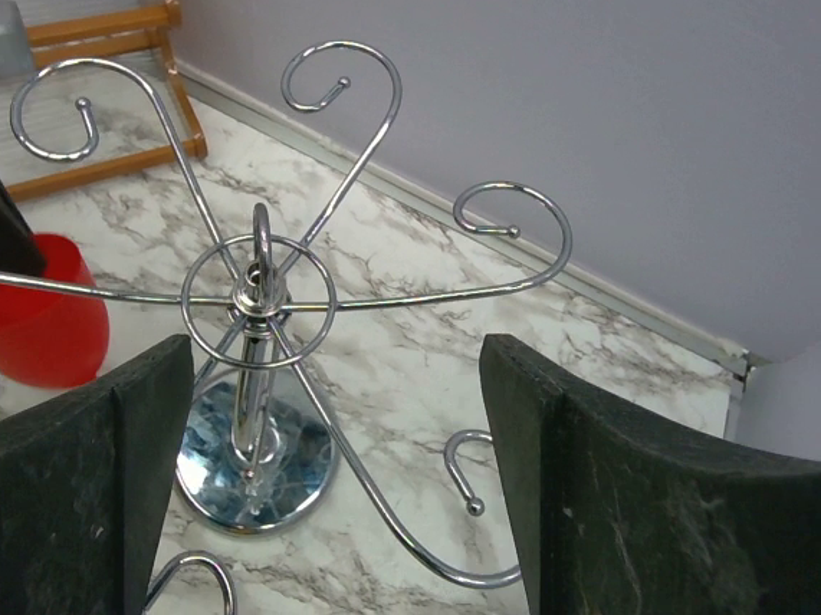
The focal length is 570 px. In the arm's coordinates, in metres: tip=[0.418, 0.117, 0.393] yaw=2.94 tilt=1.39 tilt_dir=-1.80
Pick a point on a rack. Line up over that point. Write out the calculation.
Rack: at (255, 303)
Spot straight below the gripper: (280, 509)
Error right in the picture: about -0.023 m
Error up in the picture: about 0.033 m
Picture right, in the arm's axes = (cos(yaw), sin(yaw)) = (cos(2.94), sin(2.94)) = (-0.980, 0.200)
Picture up, in the arm's axes = (-sin(yaw), cos(yaw)) = (-0.200, -0.980)
Move = error right * picture right + error up * picture up = -0.023 * (-0.980, 0.200) + 0.033 * (-0.200, -0.980) = (0.016, -0.037) m
New position = tip + move = (0.418, 0.117) + (0.016, -0.037) = (0.434, 0.080) m
Length of the move = sqrt(0.016^2 + (-0.037)^2) = 0.040 m
Already lined up (within 0.02 m)? 0.040 >= 0.02, so no
